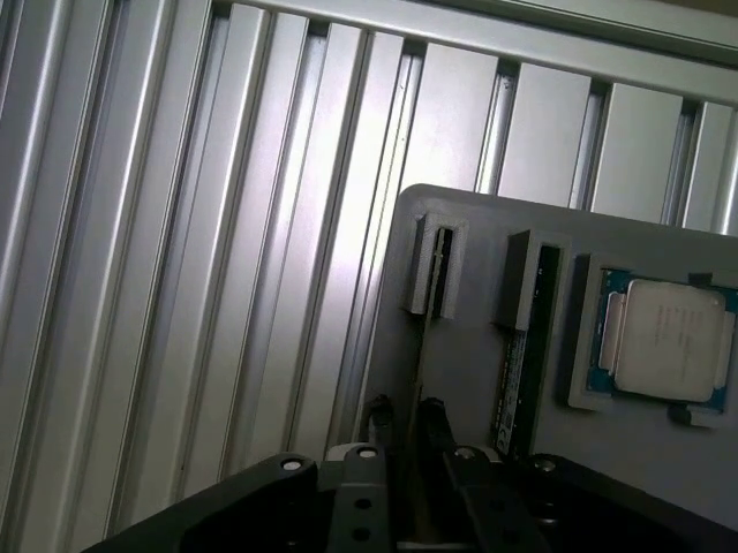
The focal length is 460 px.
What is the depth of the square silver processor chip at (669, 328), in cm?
17.2
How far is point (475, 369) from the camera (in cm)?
17.5
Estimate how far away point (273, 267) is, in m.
0.180
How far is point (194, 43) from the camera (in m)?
0.179
